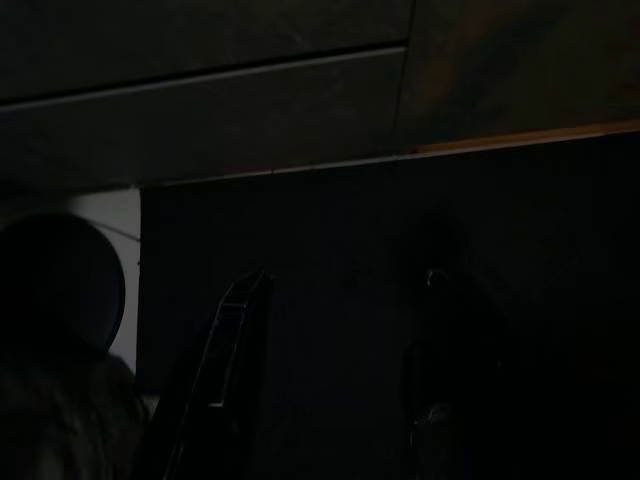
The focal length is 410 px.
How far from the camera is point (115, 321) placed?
0.697 m

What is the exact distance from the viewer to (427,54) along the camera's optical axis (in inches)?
14.29

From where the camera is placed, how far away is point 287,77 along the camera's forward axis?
1.262 ft

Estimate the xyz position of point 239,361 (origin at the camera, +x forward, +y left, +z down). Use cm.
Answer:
(7.5, 1.6, 2.3)

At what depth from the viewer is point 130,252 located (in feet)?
2.367

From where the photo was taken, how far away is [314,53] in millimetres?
353

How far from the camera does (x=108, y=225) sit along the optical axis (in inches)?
29.15

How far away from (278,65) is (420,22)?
0.127m

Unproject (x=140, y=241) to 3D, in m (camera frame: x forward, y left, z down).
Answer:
(0.715, 0.323, 0.008)

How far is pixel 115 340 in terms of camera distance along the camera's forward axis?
69.6 cm

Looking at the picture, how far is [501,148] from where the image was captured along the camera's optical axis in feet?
2.150

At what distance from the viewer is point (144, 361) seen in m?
0.664

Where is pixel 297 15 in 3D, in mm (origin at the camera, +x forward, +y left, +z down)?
(308, 19, -169)
